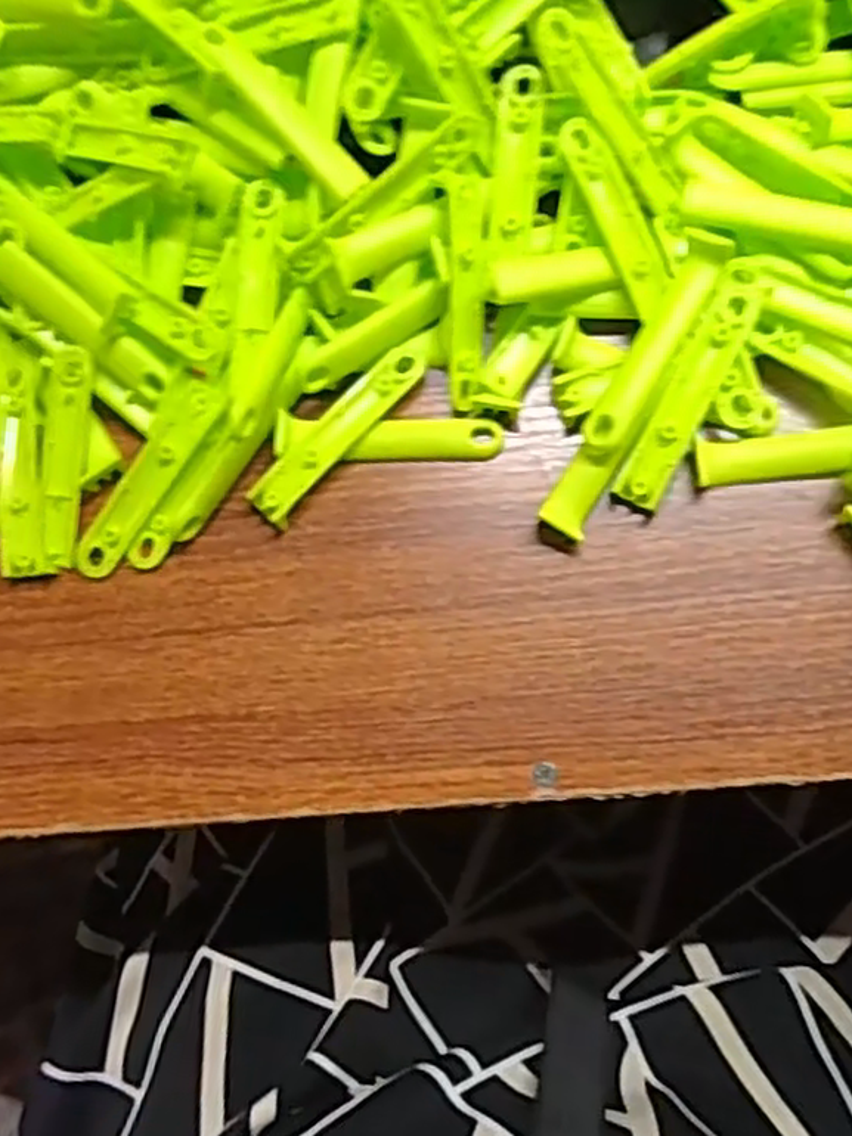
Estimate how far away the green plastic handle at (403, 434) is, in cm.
33.6
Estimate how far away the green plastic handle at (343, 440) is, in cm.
33.5
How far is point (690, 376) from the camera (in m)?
0.316
